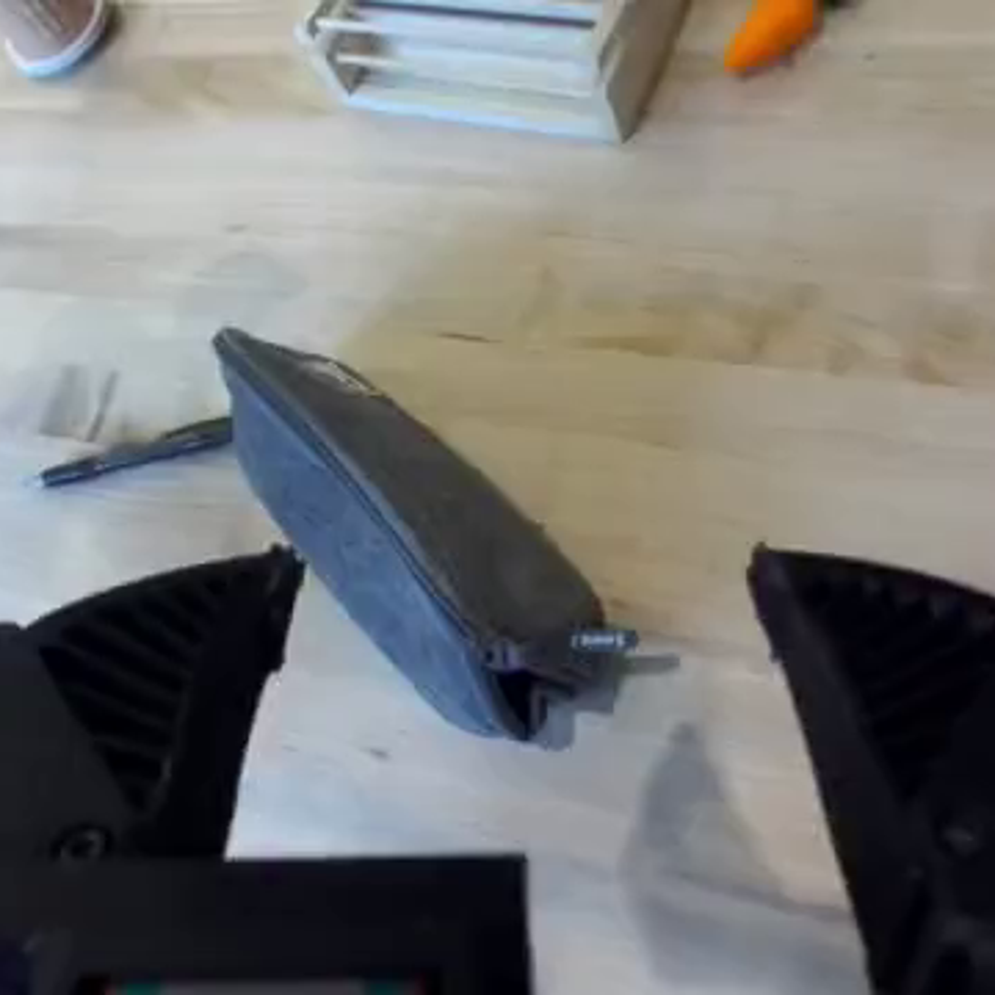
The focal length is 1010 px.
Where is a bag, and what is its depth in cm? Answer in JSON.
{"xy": [407, 540], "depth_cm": 39.3}
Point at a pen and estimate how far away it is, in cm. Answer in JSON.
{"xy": [136, 451], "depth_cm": 56.4}
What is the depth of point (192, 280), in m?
0.60
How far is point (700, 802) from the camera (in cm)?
41.5
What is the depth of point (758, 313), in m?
0.48
